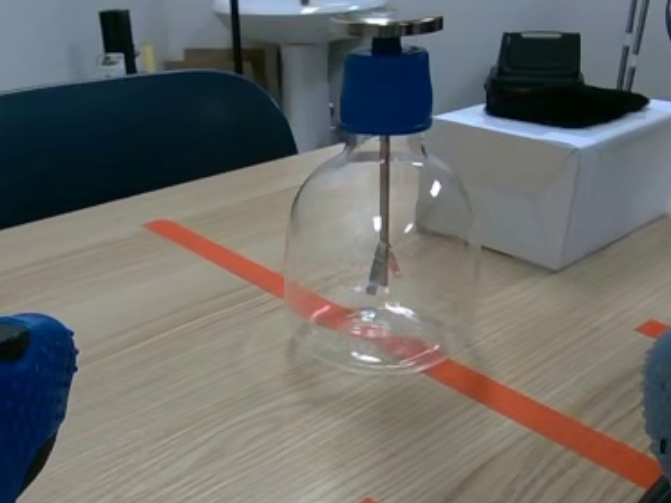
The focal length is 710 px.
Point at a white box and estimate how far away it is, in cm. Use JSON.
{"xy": [559, 194], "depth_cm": 41.3}
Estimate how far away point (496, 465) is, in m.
0.280
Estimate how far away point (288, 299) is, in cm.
34.6
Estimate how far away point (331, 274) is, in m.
0.317
